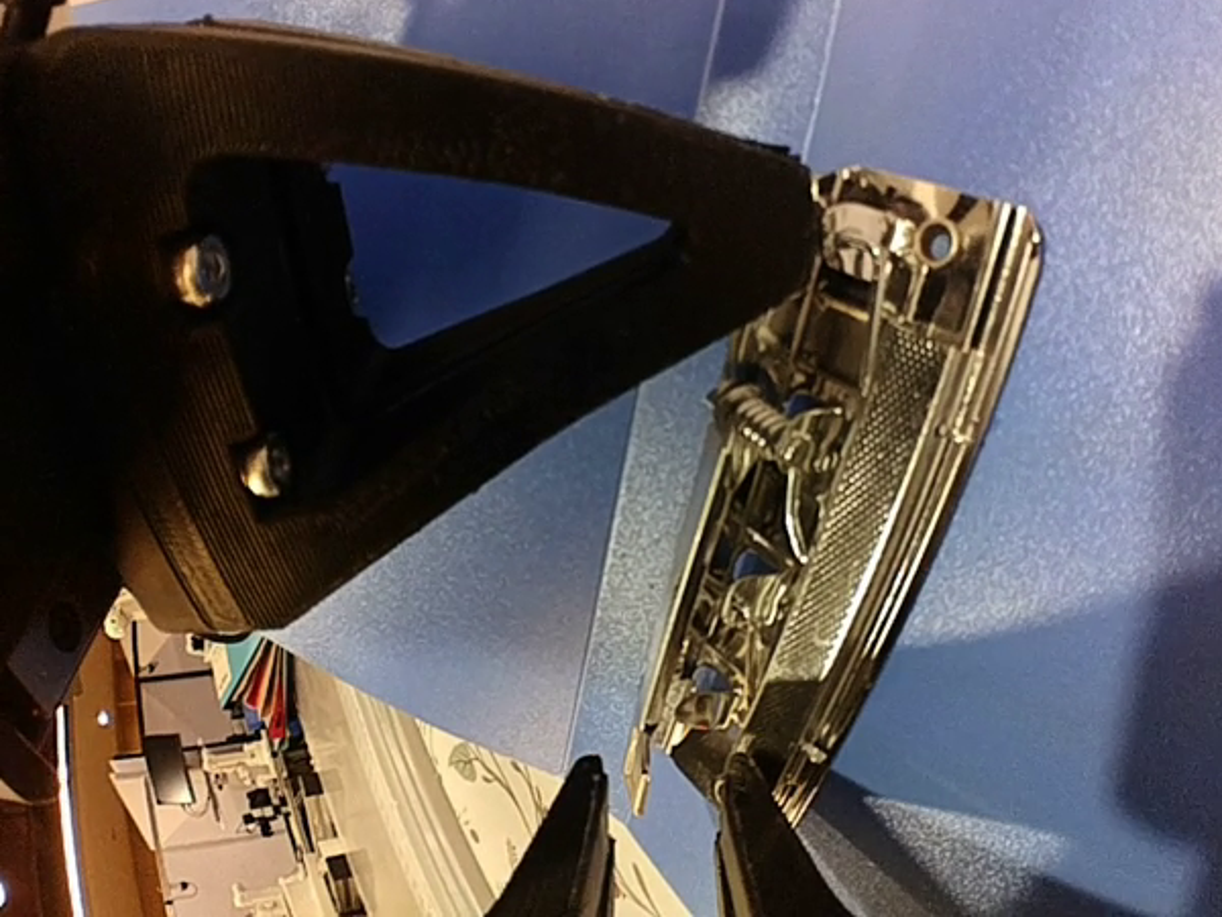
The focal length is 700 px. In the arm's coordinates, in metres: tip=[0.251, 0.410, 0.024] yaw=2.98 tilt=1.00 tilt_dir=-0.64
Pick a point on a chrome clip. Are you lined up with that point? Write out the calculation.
Chrome clip: pixel (852, 402)
Going straight down, the gripper lands at: (707, 765)
Offset right in the image ≈ 0.023 m
Offset up in the image ≈ 0.055 m
Image right, in the arm's axes = (cos(yaw), sin(yaw)) = (cos(2.98), sin(2.98)) = (-0.987, 0.161)
Image up, in the arm's axes = (-sin(yaw), cos(yaw)) = (-0.161, -0.987)
Move = offset right × image right + offset up × image up = 0.023 × (-0.987, 0.161) + 0.055 × (-0.161, -0.987) = (-0.032, -0.051) m
Goal = tip + move = (0.251, 0.410) + (-0.032, -0.051) = (0.219, 0.359) m
Length of the move = √((-0.032)² + (-0.051)²) = 0.060 m
Lined up (within 0.02 m)? 0.060 ≥ 0.02, so no
